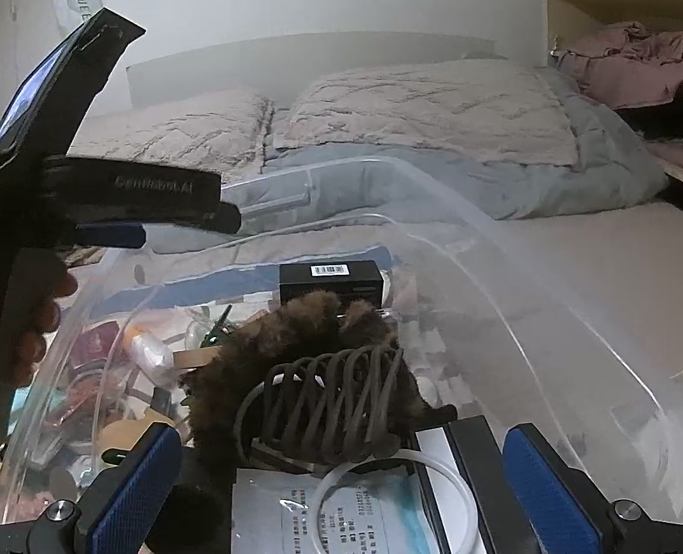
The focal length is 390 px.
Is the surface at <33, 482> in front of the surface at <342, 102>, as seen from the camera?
yes

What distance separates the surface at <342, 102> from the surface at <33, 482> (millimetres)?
roughly 859 mm

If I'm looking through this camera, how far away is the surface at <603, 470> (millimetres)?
roughly 270 mm

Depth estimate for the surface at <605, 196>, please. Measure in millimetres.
roughly 732 mm

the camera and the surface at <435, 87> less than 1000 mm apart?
yes

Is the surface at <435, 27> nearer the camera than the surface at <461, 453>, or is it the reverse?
the surface at <461, 453>

